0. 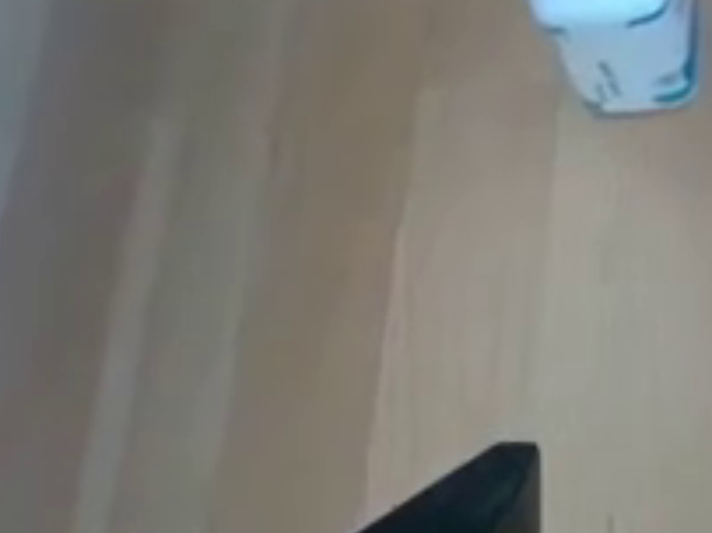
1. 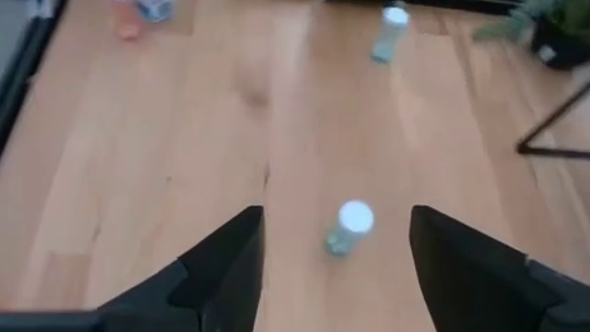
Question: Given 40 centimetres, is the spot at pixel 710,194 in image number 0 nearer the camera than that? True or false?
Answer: true

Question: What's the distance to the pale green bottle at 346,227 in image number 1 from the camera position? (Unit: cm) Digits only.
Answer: 31.1

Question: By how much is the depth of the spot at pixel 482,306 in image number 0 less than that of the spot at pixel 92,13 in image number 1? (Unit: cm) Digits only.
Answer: 13.0

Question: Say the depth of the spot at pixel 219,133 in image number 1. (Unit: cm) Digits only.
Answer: 41.1

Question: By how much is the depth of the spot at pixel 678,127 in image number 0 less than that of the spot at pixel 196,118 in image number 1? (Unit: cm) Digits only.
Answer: 8.7

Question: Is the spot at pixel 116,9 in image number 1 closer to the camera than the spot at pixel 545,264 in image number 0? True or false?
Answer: false

